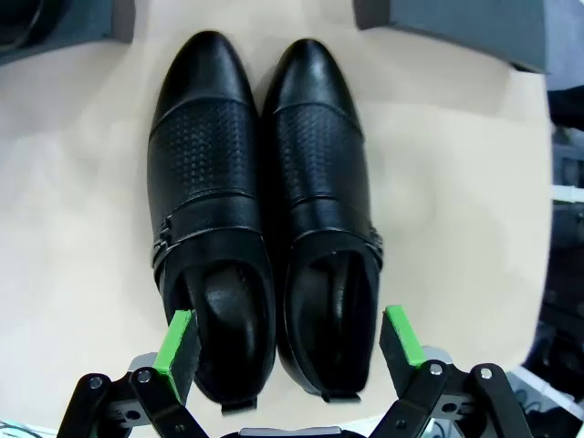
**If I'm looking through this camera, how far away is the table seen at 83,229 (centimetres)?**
24.1 cm

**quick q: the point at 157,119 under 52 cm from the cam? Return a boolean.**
True

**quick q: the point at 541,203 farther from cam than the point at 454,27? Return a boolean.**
True

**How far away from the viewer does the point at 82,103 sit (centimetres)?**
22.8 cm

